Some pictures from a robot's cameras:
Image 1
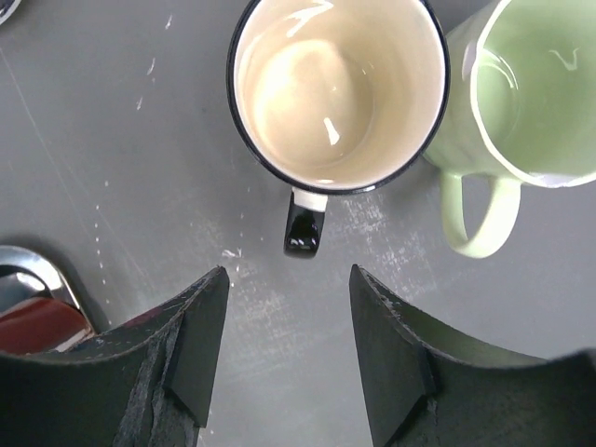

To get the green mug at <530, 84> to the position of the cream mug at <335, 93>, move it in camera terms 11.8 cm left, 0.6 cm down and 0.2 cm forward.
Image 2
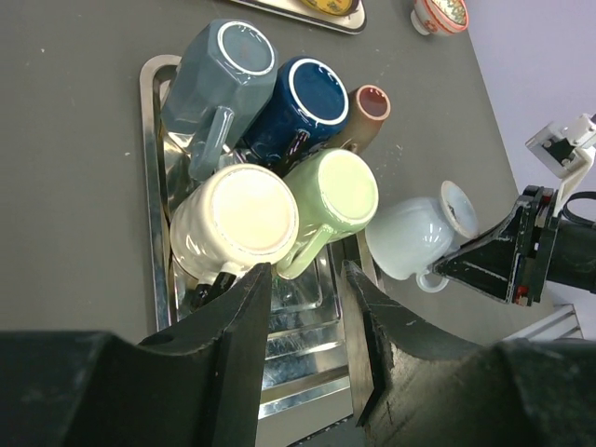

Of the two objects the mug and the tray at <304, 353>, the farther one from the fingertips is the tray.
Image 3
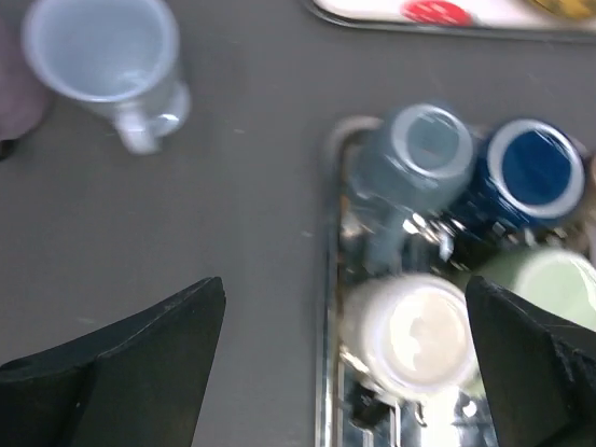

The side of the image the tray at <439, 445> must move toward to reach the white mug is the left.
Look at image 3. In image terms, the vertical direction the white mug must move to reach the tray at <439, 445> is down.
